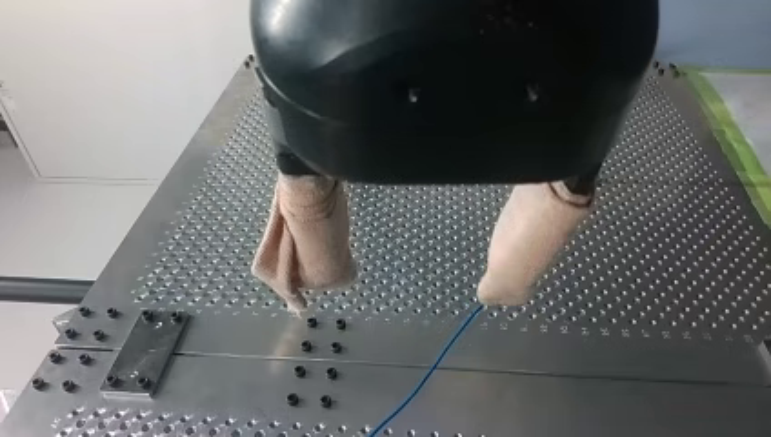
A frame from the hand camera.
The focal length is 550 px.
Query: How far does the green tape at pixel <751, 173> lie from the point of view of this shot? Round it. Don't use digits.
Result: Seventy-seven centimetres.
